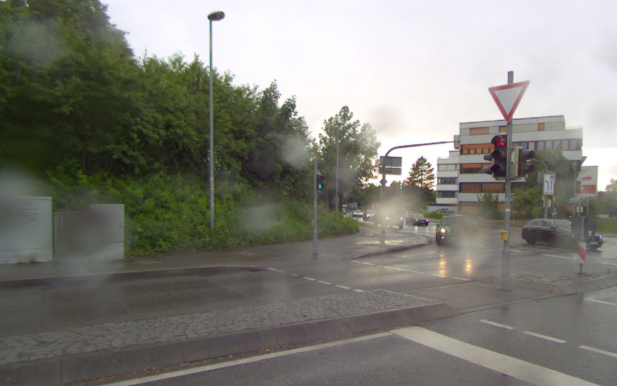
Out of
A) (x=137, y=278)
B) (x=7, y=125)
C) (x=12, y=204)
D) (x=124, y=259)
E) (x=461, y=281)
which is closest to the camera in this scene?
(x=461, y=281)

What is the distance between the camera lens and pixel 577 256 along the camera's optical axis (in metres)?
9.62

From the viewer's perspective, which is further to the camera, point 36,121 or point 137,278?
point 36,121

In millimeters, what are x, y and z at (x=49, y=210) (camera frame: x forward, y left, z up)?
(11175, 6412, -438)

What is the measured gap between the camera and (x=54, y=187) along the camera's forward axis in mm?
13677

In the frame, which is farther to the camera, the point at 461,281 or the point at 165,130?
the point at 165,130

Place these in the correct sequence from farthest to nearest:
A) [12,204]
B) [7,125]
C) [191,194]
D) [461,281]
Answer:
1. [191,194]
2. [7,125]
3. [12,204]
4. [461,281]

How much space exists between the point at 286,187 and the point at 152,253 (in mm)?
13054

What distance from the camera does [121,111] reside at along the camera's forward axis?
15.2m

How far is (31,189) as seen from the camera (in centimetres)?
1347

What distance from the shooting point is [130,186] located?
14.9m

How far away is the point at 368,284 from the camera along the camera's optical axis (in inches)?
338

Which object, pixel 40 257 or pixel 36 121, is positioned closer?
pixel 40 257

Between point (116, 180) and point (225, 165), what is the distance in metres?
6.66

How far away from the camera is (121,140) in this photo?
15429 mm

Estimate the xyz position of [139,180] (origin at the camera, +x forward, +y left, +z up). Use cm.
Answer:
(1630, 622, 42)

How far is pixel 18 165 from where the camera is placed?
45.2 ft

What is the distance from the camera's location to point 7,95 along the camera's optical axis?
44.1 ft

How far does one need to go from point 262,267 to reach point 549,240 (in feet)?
24.0

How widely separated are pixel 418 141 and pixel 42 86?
2247cm

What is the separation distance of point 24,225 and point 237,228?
6810mm

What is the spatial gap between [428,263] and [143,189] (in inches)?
395

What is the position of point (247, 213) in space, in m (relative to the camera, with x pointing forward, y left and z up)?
(17.01, 2.37, -0.81)
